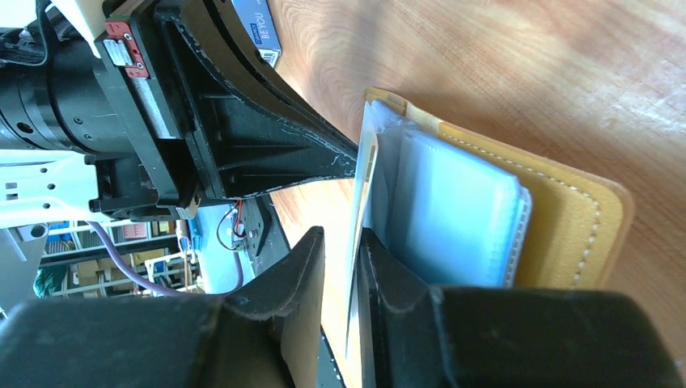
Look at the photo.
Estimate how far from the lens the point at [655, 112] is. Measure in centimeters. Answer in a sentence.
The range from the camera to the point at [655, 112] is 9.1 cm.

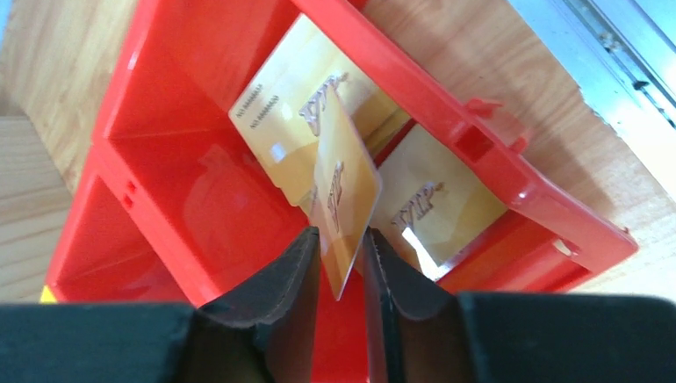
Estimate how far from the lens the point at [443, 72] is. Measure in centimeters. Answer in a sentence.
The range from the camera to the point at [443, 72] is 16.2 cm.

